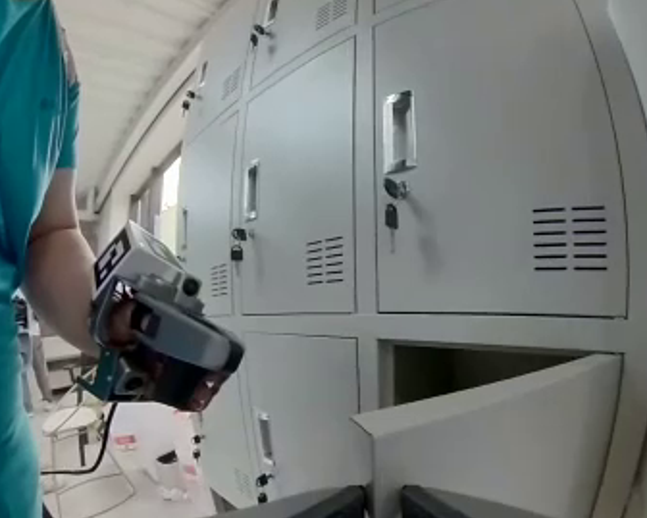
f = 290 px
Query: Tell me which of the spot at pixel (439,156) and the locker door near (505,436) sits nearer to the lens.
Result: the locker door near (505,436)
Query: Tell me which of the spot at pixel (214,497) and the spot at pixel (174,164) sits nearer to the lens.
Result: the spot at pixel (214,497)
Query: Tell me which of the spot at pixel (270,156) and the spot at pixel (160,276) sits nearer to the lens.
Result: the spot at pixel (160,276)
